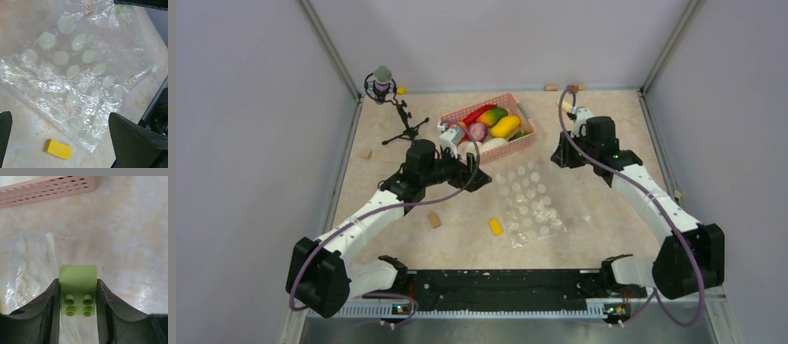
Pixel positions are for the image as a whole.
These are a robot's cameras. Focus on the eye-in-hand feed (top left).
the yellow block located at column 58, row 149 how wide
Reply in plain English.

Looks like 0.026m.

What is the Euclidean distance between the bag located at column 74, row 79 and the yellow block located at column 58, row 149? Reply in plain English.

It's about 0.156m.

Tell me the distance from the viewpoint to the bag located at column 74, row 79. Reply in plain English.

It's 0.385m away.

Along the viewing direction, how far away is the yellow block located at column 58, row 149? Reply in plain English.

About 0.320m from the camera.

